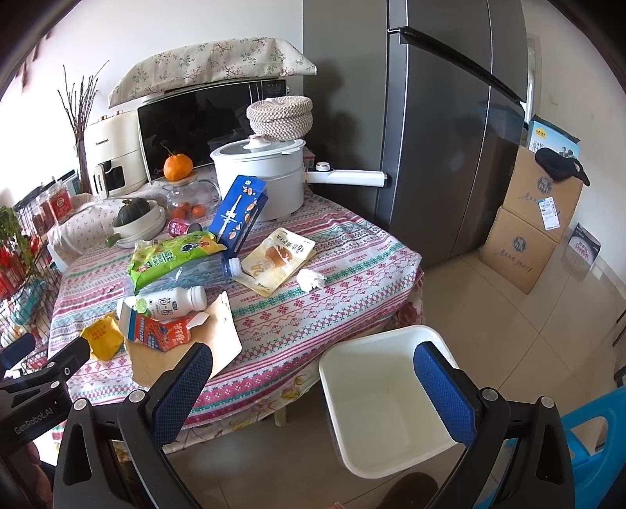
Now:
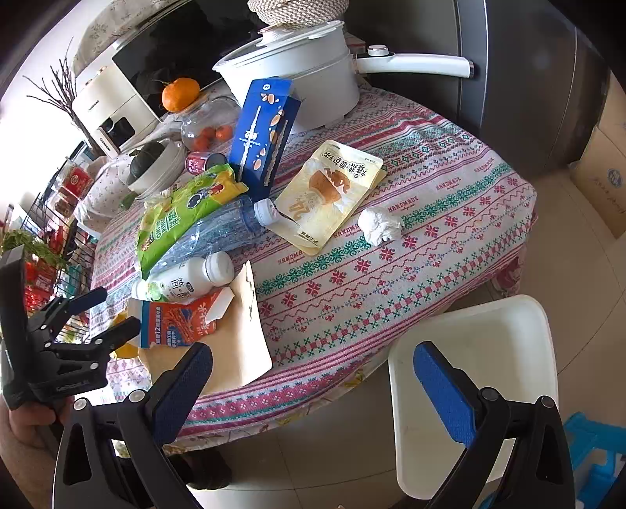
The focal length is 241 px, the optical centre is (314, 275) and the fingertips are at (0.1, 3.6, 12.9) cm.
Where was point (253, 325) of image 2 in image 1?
[227, 328]
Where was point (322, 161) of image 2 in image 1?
[275, 241]
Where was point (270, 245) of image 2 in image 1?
[235, 290]
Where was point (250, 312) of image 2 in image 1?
[225, 322]
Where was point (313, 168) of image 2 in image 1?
[269, 244]
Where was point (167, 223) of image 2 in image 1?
[164, 258]
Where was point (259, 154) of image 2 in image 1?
[235, 228]
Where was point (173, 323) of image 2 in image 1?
[153, 332]
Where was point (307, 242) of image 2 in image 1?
[262, 289]
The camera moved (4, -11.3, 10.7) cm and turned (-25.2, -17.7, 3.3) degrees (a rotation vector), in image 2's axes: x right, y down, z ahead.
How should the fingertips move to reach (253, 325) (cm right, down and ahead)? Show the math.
Match in image 1: (227, 328)
Lens distortion: small
Corrected for the turn = (227, 328) rotated by (25.2, 17.7, -3.3) degrees = (306, 222)
Disparity in y = 222 - 325 = -103 px
Pixels from centre = 222 - 275 = -53 px
Depth = (focal length * move down - pixels from centre * move ahead) / disparity = (241 * (-11.3) - (-53) * 10.7) / (-103) = (-2723.3 - (-567.1)) / (-103) = -2156.2 / (-103) = 20.9 cm
Right of the camera ≈ -5.4 cm
Down from the camera ≈ 4.5 cm
Offset = (right, down, depth) - fingertips = (-5.4, 4.5, 20.9) - (0.1, 3.6, 12.9) = (-5.5, 0.9, 8.0) cm
Between the fingers? no
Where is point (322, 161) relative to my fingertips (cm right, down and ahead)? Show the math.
Match in image 1: (275, 241)
Lens distortion: too large to triangulate
Depth ≈ 28.6 cm
Right of the camera ≈ 1.1 cm
Down from the camera ≈ -14.6 cm
Offset = (right, down, depth) - fingertips = (1.1, -14.6, 28.6) - (0.1, 3.6, 12.9) = (1.0, -18.2, 15.7) cm
Between the fingers? no
